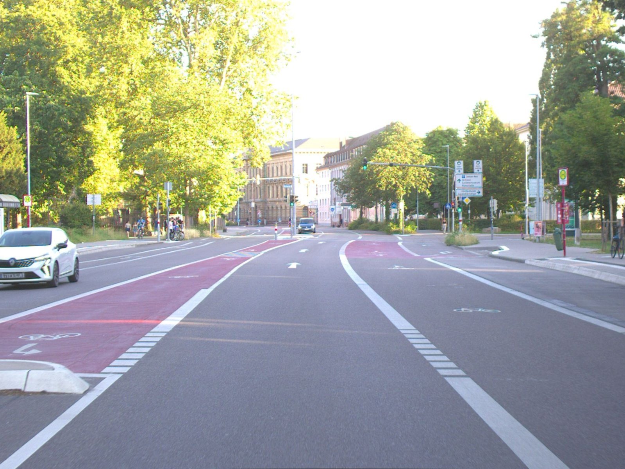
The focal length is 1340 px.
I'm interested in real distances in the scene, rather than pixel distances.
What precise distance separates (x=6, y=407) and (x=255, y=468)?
11.3 feet

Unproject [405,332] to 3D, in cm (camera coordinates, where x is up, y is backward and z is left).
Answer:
(-132, -1816, -126)

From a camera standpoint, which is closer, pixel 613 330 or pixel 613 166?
pixel 613 330

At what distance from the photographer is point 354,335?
17.9 meters

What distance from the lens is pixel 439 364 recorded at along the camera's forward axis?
1435 cm

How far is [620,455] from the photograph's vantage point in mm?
8779

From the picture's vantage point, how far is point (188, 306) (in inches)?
906

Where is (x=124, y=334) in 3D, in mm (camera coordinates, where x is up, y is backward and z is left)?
(-1316, -17708, 2485)

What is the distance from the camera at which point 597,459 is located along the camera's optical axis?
343 inches

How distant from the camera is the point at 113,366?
45.4 ft

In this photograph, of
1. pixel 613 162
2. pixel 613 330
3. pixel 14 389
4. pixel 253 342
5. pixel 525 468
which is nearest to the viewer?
pixel 525 468

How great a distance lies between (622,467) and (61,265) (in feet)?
81.8

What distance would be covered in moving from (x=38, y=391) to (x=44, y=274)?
20265 millimetres

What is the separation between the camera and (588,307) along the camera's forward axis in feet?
79.3

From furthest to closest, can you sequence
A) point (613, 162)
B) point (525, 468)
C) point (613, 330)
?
point (613, 162), point (613, 330), point (525, 468)

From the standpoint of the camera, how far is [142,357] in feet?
48.7

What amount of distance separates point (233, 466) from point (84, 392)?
3503mm

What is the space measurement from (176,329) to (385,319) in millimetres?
3630

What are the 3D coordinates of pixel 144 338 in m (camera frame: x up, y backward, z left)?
(-1.32, -17.15, 2.15)

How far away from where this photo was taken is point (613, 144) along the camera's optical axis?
53111 mm

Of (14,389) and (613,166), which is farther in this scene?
(613,166)

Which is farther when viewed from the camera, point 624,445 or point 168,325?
point 168,325

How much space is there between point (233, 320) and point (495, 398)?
9165 millimetres
